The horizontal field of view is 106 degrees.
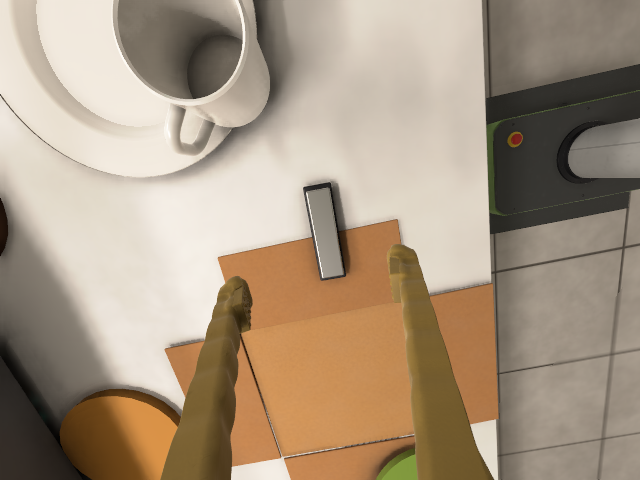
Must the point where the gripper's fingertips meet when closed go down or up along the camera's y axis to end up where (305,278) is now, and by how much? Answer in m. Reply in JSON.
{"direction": "down", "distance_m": 0.025}

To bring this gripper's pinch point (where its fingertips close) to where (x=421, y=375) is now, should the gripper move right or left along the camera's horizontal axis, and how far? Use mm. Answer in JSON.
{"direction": "right", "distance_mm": 30}

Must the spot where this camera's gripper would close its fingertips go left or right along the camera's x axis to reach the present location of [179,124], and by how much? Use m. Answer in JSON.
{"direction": "left", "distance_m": 0.108}

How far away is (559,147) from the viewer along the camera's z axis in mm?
804

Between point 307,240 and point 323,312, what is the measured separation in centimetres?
10.2

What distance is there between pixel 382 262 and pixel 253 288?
0.172 metres

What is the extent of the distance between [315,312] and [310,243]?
0.096 meters

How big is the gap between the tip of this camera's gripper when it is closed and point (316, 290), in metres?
0.155

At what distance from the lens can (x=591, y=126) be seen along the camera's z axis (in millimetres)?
773

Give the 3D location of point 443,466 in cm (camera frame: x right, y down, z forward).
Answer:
(2.4, 4.4, 4.7)

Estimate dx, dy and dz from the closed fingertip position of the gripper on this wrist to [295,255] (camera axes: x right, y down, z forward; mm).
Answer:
(-30, -6, 139)

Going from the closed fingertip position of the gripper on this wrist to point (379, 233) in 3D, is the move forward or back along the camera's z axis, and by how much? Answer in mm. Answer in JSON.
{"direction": "forward", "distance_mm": 134}

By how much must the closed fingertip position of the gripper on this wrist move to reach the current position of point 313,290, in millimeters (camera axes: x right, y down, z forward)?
(-7, 41, 149)

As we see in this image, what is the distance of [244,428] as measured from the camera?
37.5cm

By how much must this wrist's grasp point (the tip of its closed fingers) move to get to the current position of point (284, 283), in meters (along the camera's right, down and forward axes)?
(-0.045, 0.032, 0.147)

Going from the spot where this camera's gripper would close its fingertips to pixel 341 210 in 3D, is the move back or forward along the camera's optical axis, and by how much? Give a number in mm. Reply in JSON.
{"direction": "forward", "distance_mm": 129}

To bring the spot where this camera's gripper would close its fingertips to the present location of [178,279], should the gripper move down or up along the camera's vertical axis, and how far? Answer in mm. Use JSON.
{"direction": "down", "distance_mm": 27}

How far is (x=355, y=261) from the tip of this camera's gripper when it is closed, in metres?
0.149

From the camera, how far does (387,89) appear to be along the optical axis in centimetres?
26.9

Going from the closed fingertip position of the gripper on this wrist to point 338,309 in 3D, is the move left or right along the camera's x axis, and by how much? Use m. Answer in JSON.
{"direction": "right", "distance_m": 0.026}
